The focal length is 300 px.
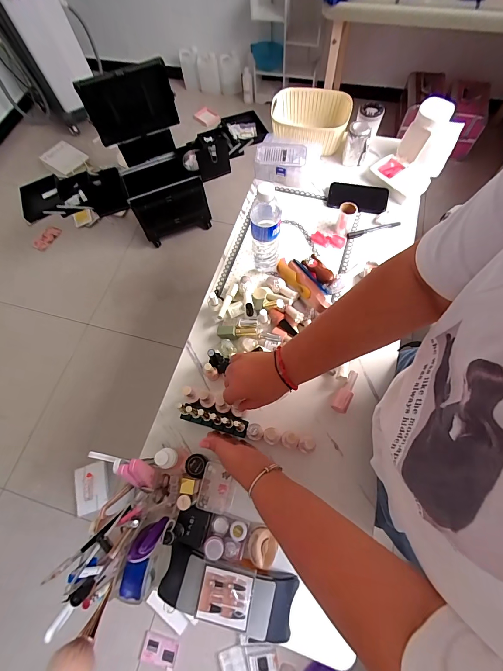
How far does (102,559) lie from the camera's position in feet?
1.493

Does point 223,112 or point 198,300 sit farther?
point 223,112

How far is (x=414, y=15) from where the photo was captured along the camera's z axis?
1192 mm

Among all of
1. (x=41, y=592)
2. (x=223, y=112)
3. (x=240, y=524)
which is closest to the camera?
(x=240, y=524)

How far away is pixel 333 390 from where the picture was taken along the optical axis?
2.035 ft

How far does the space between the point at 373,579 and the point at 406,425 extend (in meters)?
0.161

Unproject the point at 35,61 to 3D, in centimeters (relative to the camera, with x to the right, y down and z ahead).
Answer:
(-126.2, -159.6, 177.4)

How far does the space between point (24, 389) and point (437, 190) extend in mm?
2538

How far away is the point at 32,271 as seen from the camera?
5.476ft

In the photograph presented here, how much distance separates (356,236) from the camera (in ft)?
2.488

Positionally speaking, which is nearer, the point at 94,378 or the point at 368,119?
the point at 368,119

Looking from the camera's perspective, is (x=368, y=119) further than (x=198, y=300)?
No

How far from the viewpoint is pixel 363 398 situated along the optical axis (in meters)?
0.614

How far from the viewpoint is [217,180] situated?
1.486 m

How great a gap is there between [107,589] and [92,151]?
2.304 m

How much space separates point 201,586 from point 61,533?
4.891ft

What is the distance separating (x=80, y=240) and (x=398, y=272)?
5.844 ft

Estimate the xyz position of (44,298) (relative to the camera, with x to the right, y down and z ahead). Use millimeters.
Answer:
(-1081, -193, 1587)

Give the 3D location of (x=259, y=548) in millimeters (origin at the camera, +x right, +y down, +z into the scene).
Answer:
(13, 355, 506)

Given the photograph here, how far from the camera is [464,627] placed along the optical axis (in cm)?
22.8

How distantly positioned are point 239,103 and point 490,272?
8.204 ft

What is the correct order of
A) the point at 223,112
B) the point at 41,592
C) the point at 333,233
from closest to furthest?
the point at 333,233 < the point at 41,592 < the point at 223,112

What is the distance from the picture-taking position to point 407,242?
78.8cm
